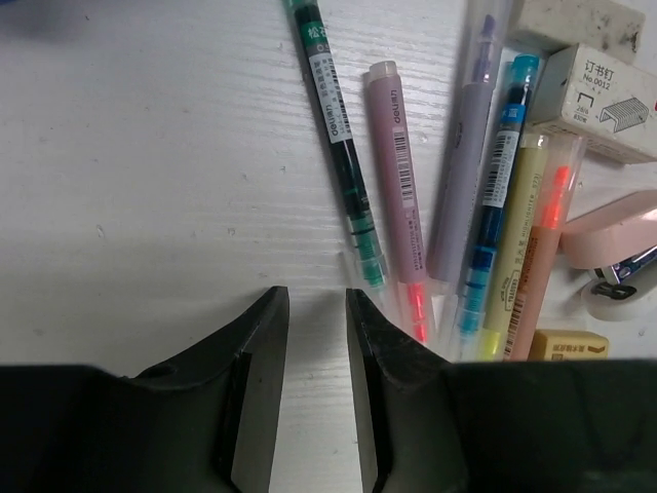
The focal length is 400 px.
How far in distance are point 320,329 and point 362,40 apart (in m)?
0.108

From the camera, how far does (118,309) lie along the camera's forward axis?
5.48 inches

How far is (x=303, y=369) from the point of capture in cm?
15.6

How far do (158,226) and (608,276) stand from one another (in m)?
0.177

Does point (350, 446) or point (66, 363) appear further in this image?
point (350, 446)

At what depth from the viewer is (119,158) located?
0.133m

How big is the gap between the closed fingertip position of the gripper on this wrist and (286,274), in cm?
1.3

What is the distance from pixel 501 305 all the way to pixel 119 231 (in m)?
0.148

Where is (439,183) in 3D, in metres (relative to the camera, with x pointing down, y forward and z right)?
(-0.027, 0.158, 0.043)

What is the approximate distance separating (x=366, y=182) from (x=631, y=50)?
11.7 cm

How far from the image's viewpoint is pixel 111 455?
0.123 feet

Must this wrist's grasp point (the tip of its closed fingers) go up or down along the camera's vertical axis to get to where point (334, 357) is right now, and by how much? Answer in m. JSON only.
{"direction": "down", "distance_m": 0.025}

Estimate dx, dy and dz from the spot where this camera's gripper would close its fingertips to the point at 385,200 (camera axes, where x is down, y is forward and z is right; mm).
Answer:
(-36, 4, 26)

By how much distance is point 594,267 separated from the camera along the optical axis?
157 mm

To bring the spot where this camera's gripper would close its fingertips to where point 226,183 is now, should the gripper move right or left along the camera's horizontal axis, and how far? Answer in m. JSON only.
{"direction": "left", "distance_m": 0.031}

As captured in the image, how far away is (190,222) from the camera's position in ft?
0.461

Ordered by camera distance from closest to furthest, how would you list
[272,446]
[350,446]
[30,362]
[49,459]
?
[49,459]
[272,446]
[30,362]
[350,446]

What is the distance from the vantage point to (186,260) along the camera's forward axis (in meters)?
0.142

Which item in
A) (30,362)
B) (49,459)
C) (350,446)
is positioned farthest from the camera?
(350,446)

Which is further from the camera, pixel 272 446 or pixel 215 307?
pixel 215 307

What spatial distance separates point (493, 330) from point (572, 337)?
0.036m

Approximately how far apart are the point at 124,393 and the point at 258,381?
0.171 feet

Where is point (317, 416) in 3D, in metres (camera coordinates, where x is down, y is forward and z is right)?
(0.066, 0.160, -0.005)

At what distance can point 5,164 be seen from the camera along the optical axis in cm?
12.7

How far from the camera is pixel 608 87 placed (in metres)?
0.151

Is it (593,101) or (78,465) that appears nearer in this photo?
(78,465)

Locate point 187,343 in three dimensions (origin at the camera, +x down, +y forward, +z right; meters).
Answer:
(0.033, 0.146, -0.053)
